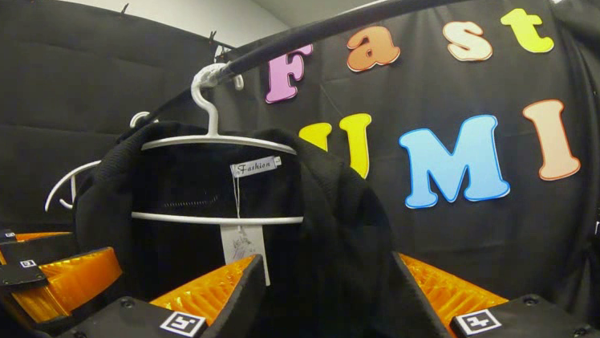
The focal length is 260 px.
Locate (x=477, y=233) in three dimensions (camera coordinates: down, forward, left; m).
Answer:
(0.237, 0.623, -0.529)

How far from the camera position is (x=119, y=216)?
19.5 centimetres

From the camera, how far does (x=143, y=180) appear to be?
0.24 metres

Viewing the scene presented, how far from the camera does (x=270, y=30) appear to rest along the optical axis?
2.36 meters

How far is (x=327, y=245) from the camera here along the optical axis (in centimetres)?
25.0

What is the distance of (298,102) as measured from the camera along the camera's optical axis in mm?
1026

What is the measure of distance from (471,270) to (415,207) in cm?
30.8

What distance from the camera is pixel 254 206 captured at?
0.27 meters

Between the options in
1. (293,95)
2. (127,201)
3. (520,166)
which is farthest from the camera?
(293,95)

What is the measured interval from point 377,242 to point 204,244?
191 millimetres

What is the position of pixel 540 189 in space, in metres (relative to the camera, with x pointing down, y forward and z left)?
(0.092, 0.520, -0.719)

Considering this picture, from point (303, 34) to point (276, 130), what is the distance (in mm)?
127

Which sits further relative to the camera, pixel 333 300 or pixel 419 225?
pixel 419 225

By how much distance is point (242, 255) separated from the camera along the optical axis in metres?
0.26

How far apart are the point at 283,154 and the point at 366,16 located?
179 millimetres

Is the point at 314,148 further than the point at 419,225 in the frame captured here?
No

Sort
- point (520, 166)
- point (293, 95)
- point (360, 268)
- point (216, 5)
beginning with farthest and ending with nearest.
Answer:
point (216, 5) → point (293, 95) → point (520, 166) → point (360, 268)

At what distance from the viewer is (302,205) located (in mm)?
268

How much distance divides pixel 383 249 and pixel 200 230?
20.1 centimetres

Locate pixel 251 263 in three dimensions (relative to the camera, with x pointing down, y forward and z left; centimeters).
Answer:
(6.7, 14.8, 3.1)

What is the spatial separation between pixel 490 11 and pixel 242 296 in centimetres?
125.3

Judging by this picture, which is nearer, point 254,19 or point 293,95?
point 293,95

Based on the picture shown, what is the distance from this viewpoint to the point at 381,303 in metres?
0.25
